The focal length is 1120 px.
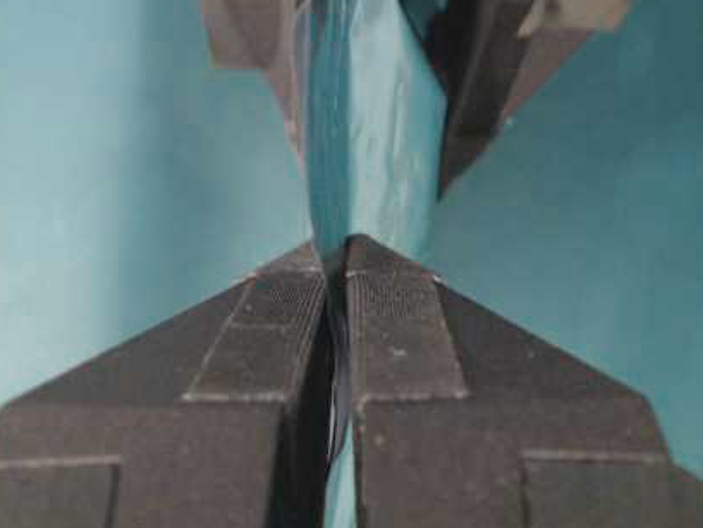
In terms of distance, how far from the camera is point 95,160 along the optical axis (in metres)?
0.301

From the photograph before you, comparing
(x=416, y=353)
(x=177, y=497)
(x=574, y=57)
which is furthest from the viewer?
(x=574, y=57)

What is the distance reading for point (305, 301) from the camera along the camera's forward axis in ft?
0.395

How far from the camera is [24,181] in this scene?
0.991ft

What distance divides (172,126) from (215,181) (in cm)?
1.9

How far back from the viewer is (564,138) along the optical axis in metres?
0.306

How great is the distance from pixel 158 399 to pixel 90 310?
234mm

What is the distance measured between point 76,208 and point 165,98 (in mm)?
40

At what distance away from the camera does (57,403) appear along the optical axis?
9.0 cm

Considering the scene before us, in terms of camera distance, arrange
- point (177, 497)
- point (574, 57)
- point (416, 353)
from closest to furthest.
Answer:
point (177, 497) → point (416, 353) → point (574, 57)

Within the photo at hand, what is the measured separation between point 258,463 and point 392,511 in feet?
0.039

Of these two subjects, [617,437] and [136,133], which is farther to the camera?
[136,133]

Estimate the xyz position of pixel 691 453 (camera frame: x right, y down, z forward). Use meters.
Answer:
(0.104, 0.058, 0.344)

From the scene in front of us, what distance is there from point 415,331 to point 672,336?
9.41 inches

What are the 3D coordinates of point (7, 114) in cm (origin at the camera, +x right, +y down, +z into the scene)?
(-9.1, -4.0, 29.5)

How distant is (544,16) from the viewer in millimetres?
200

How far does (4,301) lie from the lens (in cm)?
31.5

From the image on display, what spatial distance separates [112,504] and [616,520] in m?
0.035

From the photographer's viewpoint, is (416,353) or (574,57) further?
(574,57)

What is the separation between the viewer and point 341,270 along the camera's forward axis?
13.6 centimetres

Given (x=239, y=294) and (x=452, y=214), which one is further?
(x=452, y=214)

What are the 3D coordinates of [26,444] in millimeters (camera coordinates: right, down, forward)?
(-24, 13, 83)

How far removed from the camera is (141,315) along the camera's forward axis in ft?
1.045
